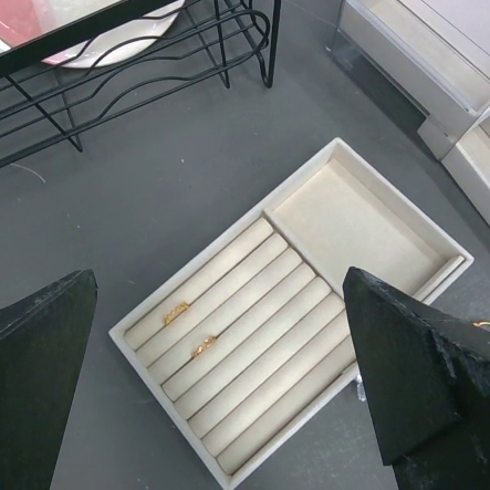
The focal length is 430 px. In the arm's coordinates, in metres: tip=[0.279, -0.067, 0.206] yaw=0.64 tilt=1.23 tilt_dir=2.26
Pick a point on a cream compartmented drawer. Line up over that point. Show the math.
Cream compartmented drawer: at (239, 345)
Going straight down, the gripper lands at: (251, 334)
Gap right in the image ~ -0.009 m
Gap up in the image ~ -0.007 m
Image right, in the arm's axes = (cos(yaw), sin(yaw)) = (cos(0.64), sin(0.64)) = (0.802, 0.597)
Image up, in the arm's axes = (-sin(yaw), cos(yaw)) = (-0.597, 0.802)
Move = gap right * image right + gap up * image up = -0.009 * (0.802, 0.597) + (-0.007) * (-0.597, 0.802) = (-0.003, -0.011) m
Target = tip + move = (0.279, -0.067) + (-0.003, -0.011) = (0.276, -0.078) m
Distance to move = sqrt((-0.003)**2 + (-0.011)**2) = 0.011 m
Lined up already (within 0.02 m)? 0.011 < 0.02, so yes
